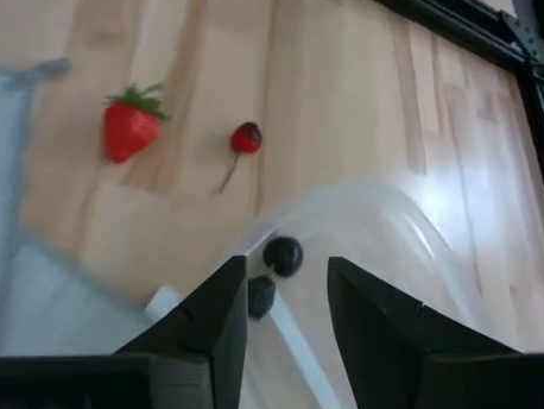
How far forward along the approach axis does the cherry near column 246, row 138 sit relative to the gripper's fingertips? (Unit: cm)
Approximately 16.0 cm.
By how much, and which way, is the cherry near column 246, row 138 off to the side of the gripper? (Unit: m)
About 0.020 m to the left.
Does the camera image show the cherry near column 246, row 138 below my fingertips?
No.
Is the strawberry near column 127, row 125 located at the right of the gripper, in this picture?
No
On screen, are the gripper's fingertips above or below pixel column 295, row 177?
The gripper's fingertips appear below pixel column 295, row 177 in the image.
